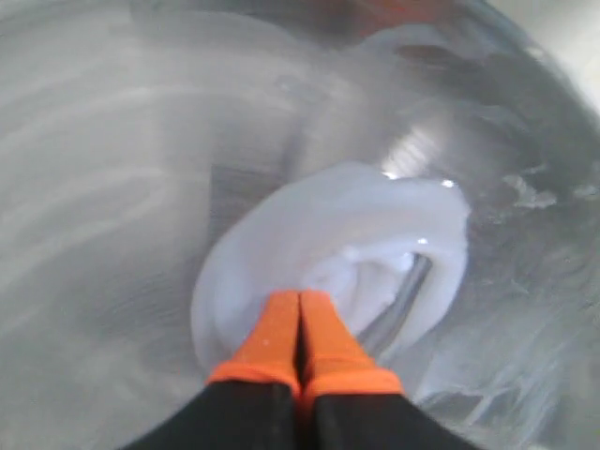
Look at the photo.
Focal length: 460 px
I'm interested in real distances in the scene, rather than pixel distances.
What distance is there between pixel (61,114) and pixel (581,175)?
13.3 cm.
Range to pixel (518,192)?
12.5 cm.
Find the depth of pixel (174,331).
12.4 cm.
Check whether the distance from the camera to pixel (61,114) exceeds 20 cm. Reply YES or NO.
NO.
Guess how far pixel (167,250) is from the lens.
12.0 cm.
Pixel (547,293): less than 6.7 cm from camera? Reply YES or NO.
NO.
